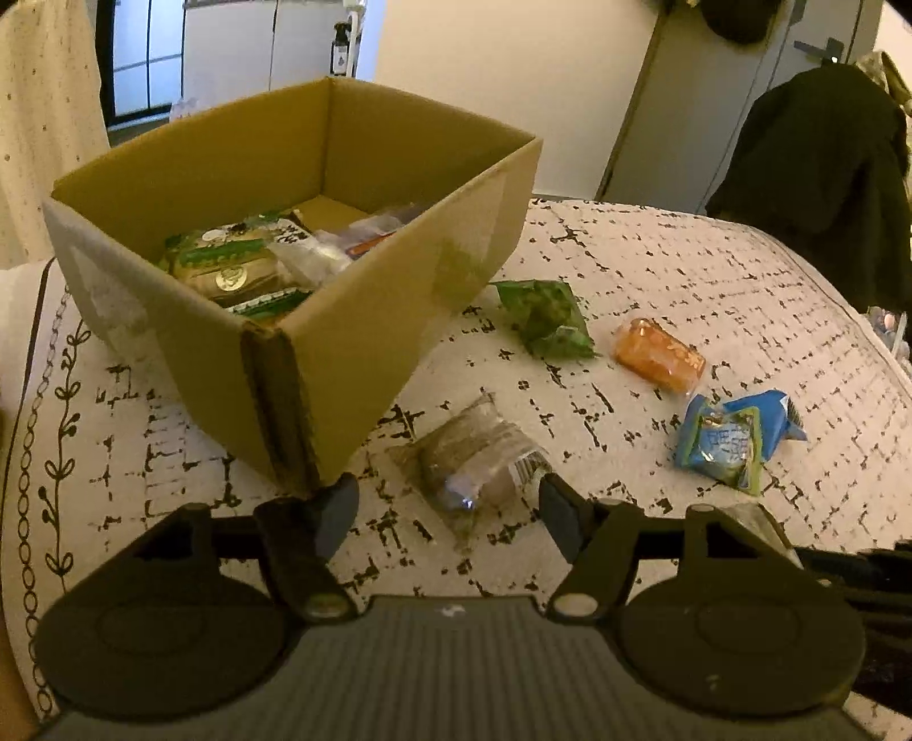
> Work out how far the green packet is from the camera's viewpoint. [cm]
20.2
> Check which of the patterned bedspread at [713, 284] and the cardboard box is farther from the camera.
patterned bedspread
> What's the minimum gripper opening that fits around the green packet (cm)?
3.5
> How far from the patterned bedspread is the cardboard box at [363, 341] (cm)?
34.3
